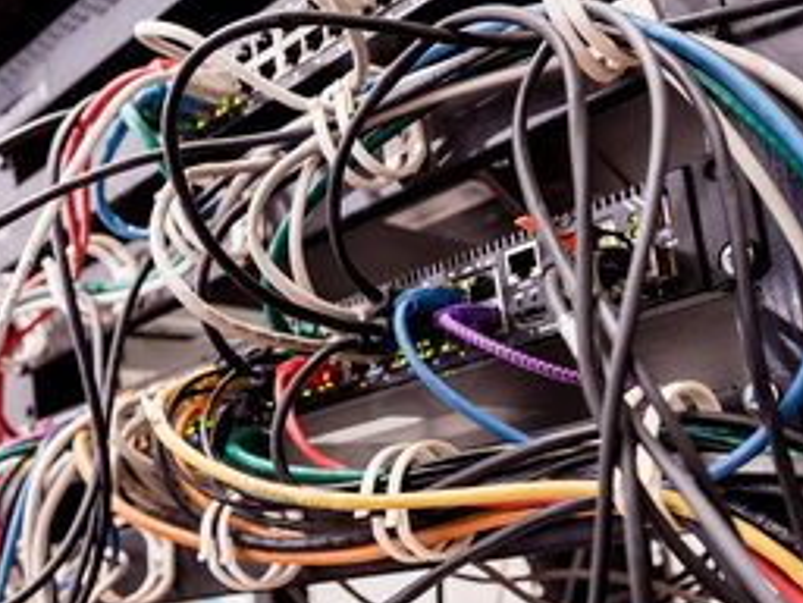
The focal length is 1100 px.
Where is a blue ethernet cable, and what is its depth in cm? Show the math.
Location: (421, 365)
Opposite edges: (403, 296), (506, 441)
Size in pixels = sqrt((506 - 403)^2 + (441 - 296)^2) = 178 px
True size: about 9.0 cm
Depth = focal length * true size / size in pixels = 1100 * 9.0 / 178 = 55.6 cm
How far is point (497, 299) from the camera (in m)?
0.55
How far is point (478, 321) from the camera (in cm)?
54.9
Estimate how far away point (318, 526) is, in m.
0.57
